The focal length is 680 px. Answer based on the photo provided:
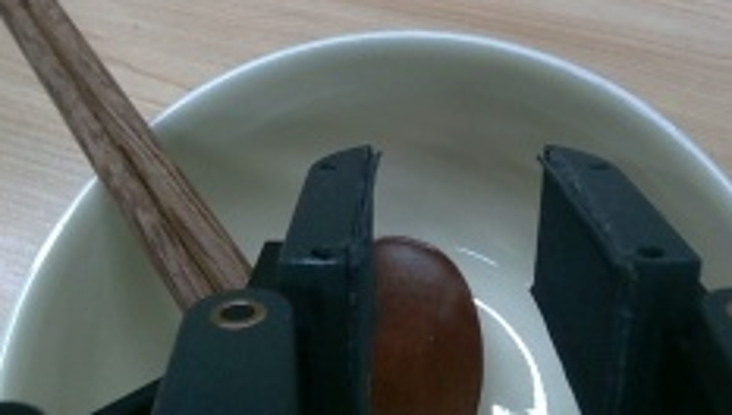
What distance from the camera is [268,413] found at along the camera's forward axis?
2.28 inches

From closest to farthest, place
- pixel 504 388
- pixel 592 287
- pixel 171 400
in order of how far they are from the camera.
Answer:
1. pixel 171 400
2. pixel 592 287
3. pixel 504 388

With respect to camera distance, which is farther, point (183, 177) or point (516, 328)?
point (516, 328)

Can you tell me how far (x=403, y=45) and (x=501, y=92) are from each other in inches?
0.81

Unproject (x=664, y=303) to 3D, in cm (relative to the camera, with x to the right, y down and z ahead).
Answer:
(3.3, 1.0, 7.4)

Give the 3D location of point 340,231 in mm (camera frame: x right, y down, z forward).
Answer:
(-3, 3, 80)

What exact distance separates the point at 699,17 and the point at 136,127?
18.0 cm

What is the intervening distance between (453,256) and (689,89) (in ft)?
0.32

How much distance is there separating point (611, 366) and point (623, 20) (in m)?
0.17

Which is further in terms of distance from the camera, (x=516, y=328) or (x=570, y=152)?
(x=516, y=328)

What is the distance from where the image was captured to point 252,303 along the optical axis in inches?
2.86

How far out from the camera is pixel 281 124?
0.13 m

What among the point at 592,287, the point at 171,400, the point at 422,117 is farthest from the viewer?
the point at 422,117

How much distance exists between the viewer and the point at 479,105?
13.1cm

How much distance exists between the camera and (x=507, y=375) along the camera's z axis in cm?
16.5

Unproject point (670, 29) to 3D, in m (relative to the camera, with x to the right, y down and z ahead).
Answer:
(0.097, -0.057, 0.209)

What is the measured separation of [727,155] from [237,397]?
0.575 ft

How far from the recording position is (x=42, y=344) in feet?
0.35

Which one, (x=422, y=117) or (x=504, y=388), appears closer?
(x=422, y=117)

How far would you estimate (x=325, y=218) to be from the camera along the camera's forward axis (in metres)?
0.08

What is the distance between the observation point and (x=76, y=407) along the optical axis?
111 millimetres

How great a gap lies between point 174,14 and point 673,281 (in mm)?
188

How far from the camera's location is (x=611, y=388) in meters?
0.08
